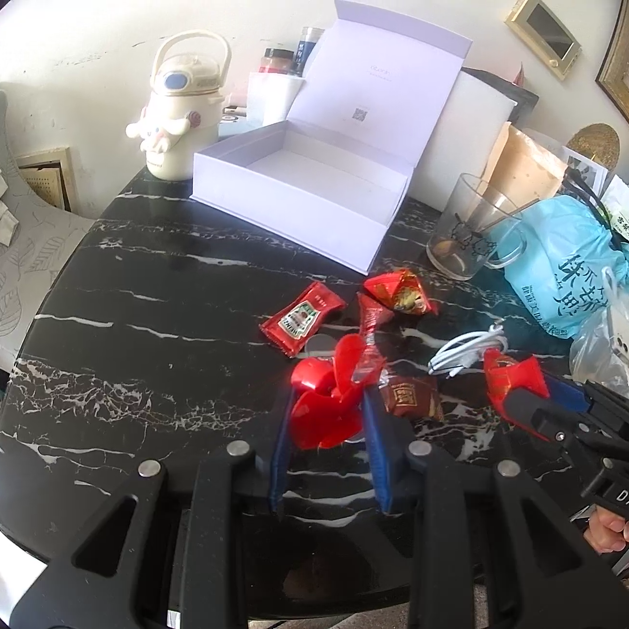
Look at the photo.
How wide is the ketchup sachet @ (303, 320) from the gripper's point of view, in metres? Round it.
Best guess: 0.03 m.

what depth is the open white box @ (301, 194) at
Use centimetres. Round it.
It's 26 cm away.

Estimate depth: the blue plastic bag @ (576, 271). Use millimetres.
Estimated at 260 mm.

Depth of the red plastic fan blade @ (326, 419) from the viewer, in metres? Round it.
The depth is 0.10 m.

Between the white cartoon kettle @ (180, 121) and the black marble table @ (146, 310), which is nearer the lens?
It's the black marble table.

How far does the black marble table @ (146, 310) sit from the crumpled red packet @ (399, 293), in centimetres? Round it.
~21 cm

